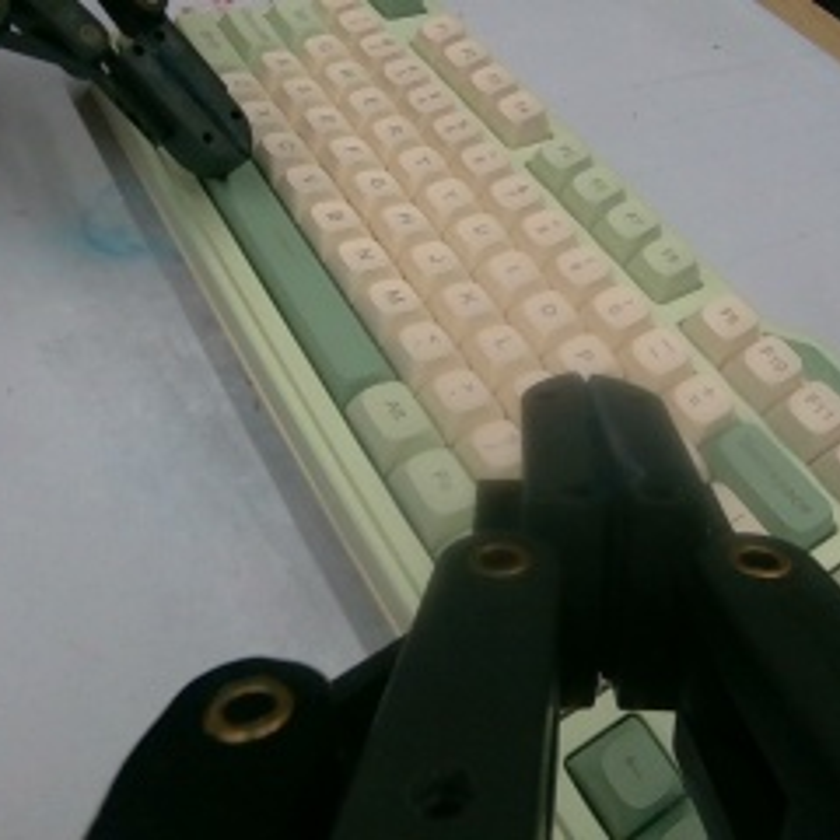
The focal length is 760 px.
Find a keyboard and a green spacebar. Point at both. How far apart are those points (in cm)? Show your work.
Keyboard: at (435, 260), depth ≈ 22.8 cm
Green spacebar: at (348, 358), depth ≈ 20.2 cm
Offset across the image ≈ 3.7 cm
Depth offset = 22.8 - 20.2 = 2.6 cm
Total distance = √(offset across the image² + depth offset²) = √(3.7² + 2.6²) = 4.5 cm
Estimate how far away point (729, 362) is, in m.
0.222
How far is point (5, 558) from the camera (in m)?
0.180
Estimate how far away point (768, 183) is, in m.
0.349
